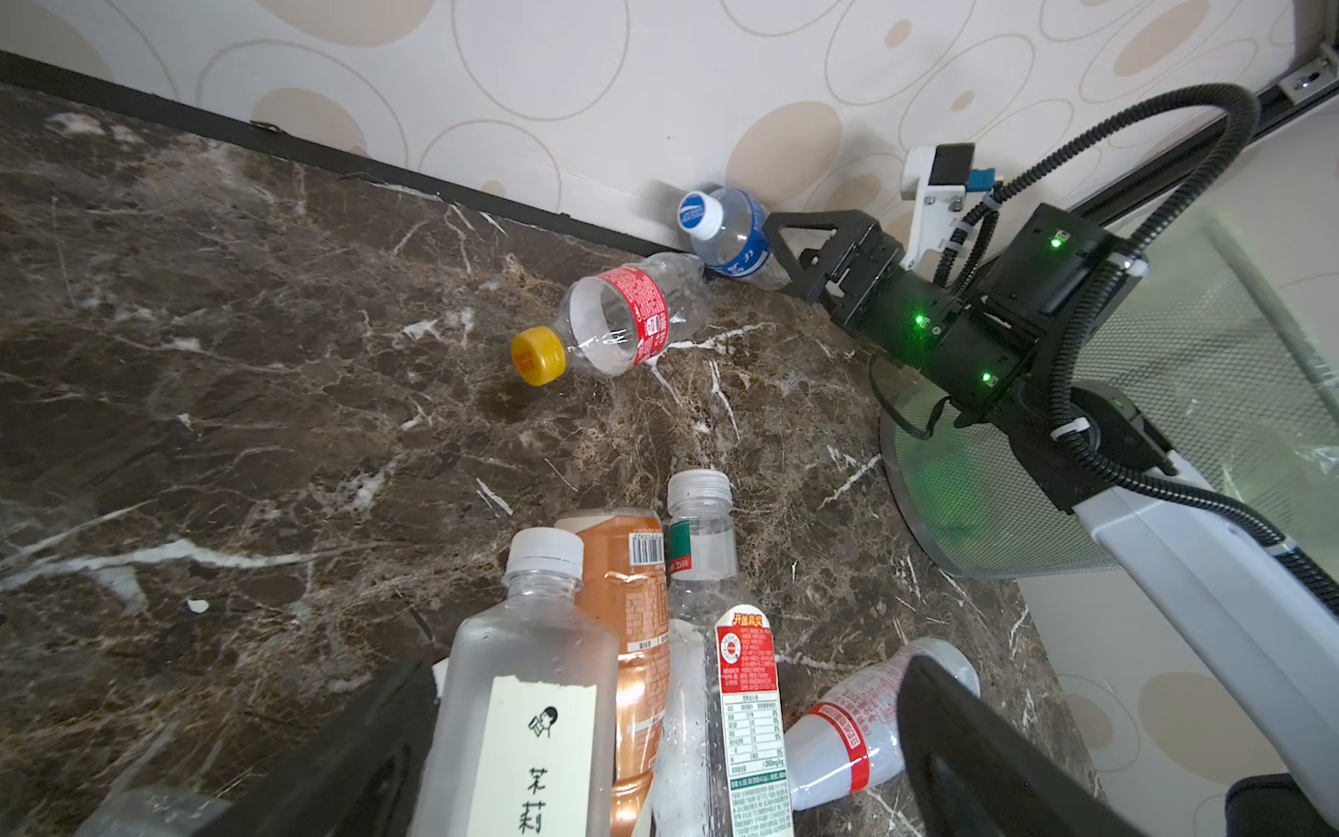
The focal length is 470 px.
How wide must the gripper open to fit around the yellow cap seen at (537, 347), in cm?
2.9 centimetres.

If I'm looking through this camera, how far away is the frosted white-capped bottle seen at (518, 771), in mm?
135 millimetres.

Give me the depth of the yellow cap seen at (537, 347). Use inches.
10.1 inches.

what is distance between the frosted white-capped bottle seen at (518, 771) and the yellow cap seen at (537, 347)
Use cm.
18.2 centimetres.

